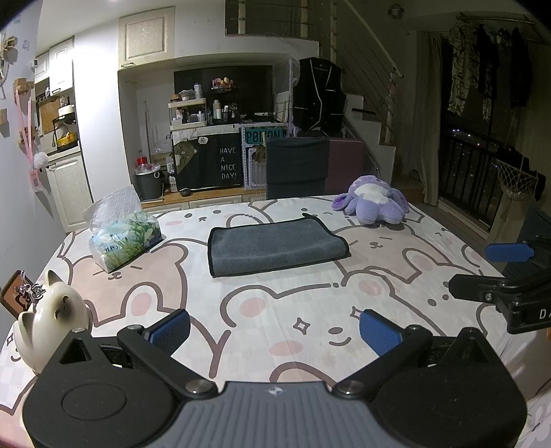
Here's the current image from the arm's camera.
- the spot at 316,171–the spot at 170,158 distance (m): 1.50
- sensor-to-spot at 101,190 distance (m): 1.91
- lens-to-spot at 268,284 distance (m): 0.49
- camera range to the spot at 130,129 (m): 1.86
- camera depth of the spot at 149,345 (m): 0.08
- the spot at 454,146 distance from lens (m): 2.32
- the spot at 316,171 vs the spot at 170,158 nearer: spot at 316,171
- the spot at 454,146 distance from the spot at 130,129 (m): 3.47
